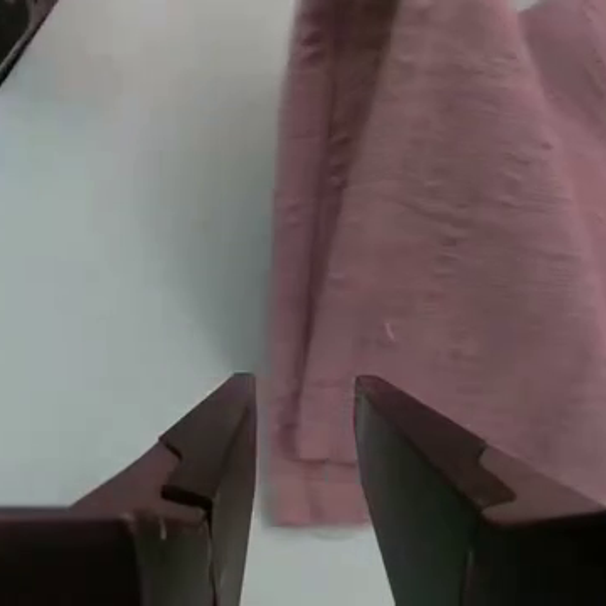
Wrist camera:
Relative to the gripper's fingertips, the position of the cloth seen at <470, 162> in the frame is higher.
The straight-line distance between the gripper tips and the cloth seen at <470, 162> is 10.7 cm.
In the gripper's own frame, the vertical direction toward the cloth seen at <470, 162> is up.
